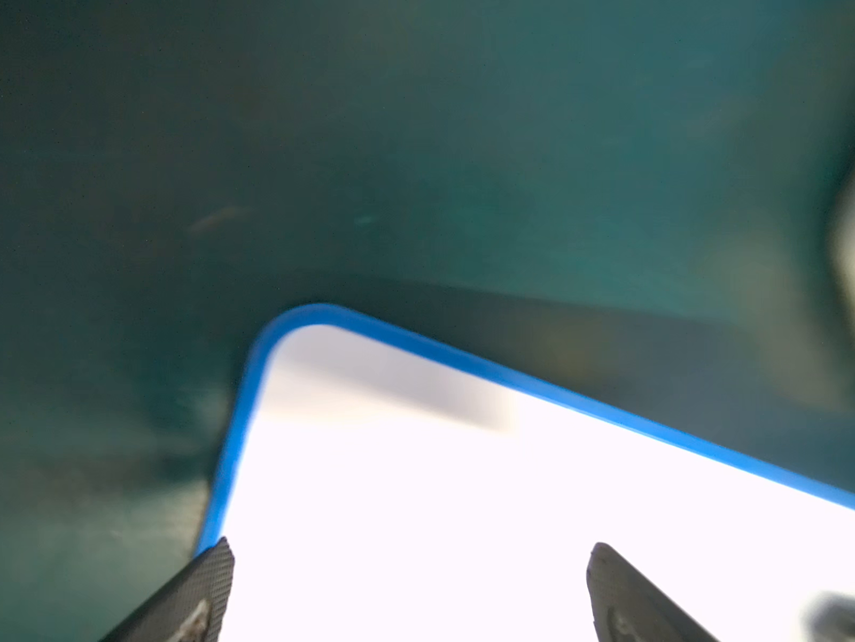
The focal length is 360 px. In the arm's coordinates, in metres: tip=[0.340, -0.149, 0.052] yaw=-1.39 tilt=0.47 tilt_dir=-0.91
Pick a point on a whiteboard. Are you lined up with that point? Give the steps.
Whiteboard: pixel (426, 484)
Going straight down, the gripper lands at: (366, 470)
Error right in the image ≈ 0.023 m
Error up in the image ≈ -0.010 m
Image right, in the arm's axes = (cos(yaw), sin(yaw)) = (cos(-1.39), sin(-1.39)) = (0.180, -0.984)
Image up, in the arm's axes = (-sin(yaw), cos(yaw)) = (0.984, 0.180)
Move = error right × image right + error up × image up = 0.023 × (0.180, -0.984) + (-0.010) × (0.984, 0.180) = (-0.006, -0.024) m
Target = tip + move = (0.340, -0.149) + (-0.006, -0.024) = (0.334, -0.173) m
Distance to move = √((-0.006)² + (-0.024)²) = 0.025 m
Lined up (within 0.02 m)? 0.025 ≥ 0.02, so no
